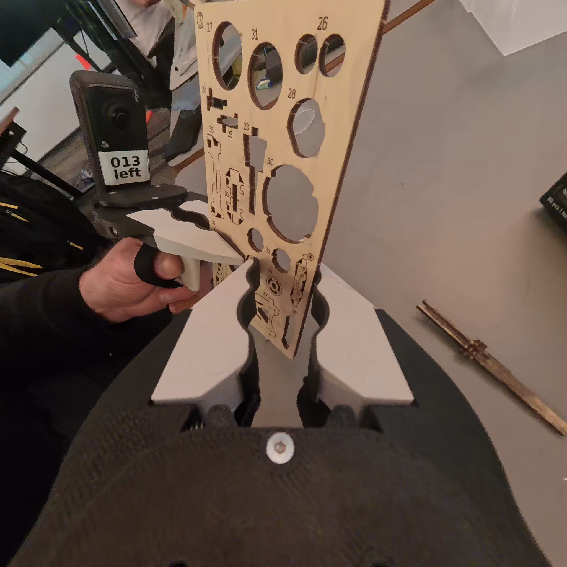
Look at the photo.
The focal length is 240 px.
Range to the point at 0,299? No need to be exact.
25 centimetres

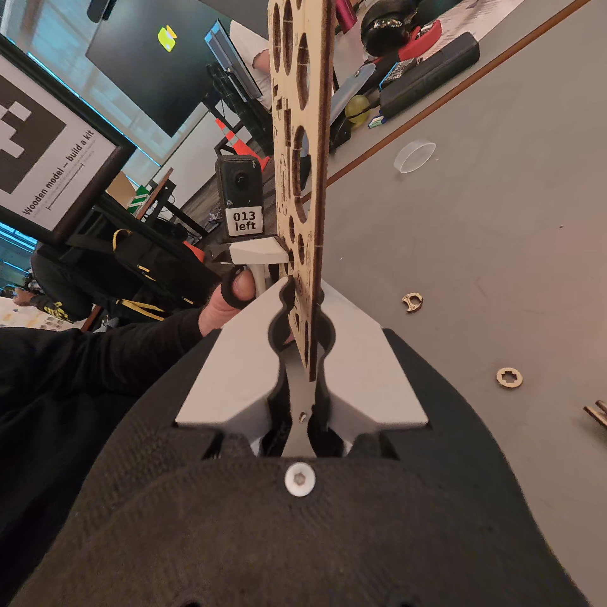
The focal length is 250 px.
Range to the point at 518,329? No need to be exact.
17 centimetres

